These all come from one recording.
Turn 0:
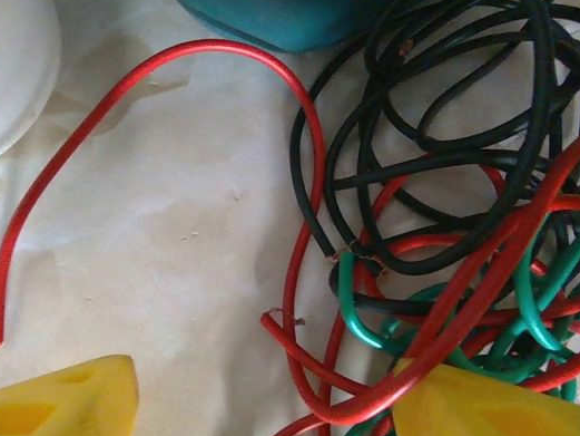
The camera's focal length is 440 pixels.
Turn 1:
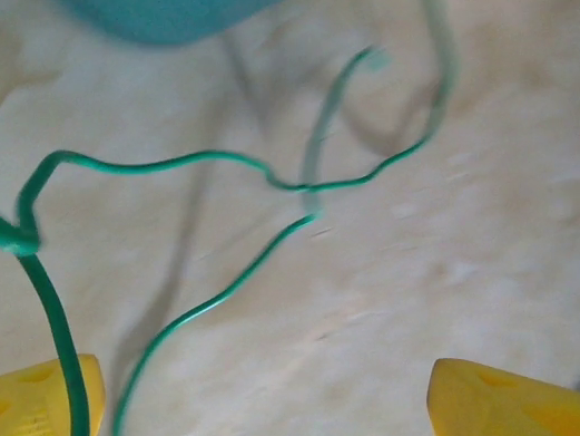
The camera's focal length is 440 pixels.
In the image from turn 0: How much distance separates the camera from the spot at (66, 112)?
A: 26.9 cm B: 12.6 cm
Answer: B
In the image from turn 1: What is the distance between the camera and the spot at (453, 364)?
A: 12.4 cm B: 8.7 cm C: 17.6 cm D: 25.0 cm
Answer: B
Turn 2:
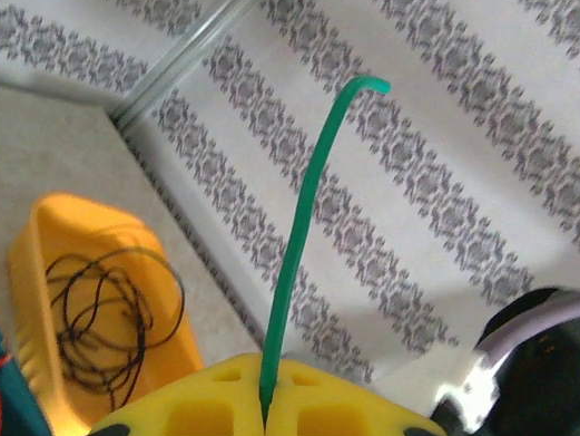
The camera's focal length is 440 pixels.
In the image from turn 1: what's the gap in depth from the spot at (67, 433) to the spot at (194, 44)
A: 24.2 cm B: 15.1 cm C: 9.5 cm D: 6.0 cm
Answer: C
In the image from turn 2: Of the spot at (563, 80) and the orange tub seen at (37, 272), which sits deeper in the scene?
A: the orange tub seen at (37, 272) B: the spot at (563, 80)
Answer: B
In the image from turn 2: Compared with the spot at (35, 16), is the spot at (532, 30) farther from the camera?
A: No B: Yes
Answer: B
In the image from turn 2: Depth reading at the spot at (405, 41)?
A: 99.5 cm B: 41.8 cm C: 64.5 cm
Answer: C
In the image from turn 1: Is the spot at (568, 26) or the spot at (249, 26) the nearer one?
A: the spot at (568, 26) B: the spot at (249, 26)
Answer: B
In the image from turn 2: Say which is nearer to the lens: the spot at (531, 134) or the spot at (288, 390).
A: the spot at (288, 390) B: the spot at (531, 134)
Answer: A
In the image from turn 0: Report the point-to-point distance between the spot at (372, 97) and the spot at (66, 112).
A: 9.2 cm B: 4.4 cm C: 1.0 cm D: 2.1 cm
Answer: A
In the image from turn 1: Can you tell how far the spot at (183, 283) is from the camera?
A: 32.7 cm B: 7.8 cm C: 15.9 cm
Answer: C
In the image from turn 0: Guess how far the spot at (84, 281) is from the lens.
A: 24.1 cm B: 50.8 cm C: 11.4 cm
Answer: C
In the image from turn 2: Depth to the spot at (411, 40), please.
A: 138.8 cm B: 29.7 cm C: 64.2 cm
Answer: C
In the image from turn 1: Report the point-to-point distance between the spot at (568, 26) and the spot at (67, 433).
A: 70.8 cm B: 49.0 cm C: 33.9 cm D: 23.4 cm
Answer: C
